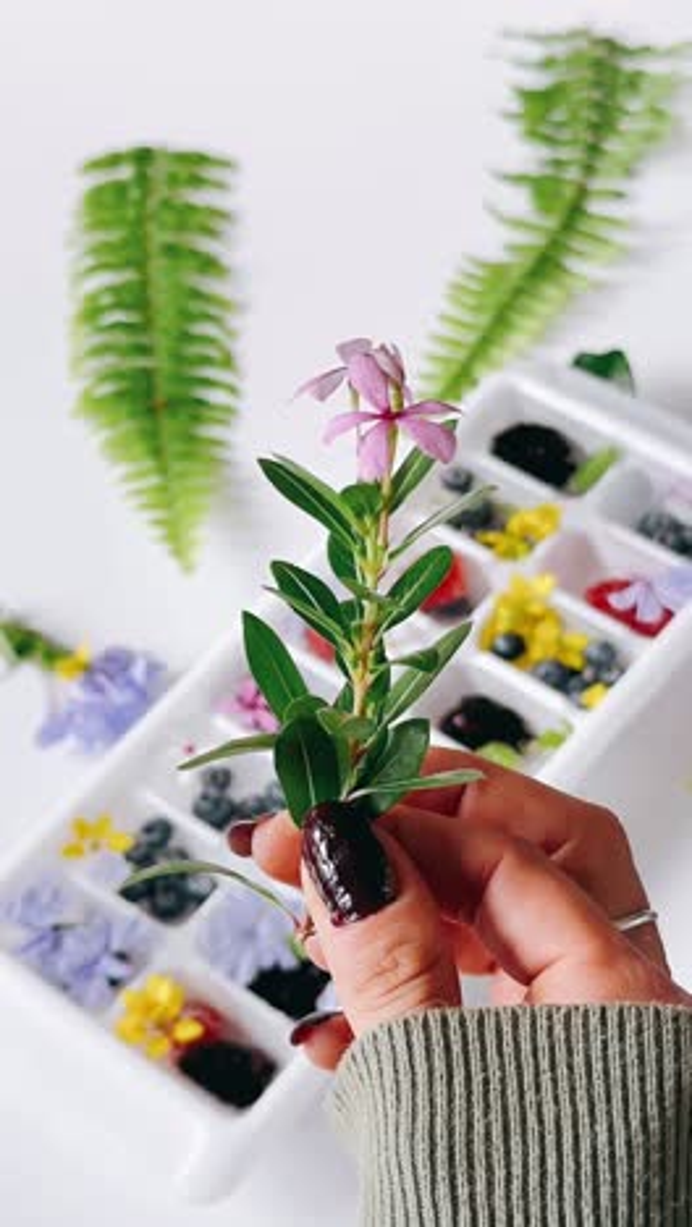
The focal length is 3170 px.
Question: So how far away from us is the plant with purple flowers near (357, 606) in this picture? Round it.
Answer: roughly 65 cm

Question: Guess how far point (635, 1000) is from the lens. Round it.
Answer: roughly 65 cm

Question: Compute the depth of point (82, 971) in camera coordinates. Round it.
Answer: roughly 88 cm

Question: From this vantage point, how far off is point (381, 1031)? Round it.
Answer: roughly 63 cm

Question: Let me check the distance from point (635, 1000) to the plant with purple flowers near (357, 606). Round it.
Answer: roughly 10 cm

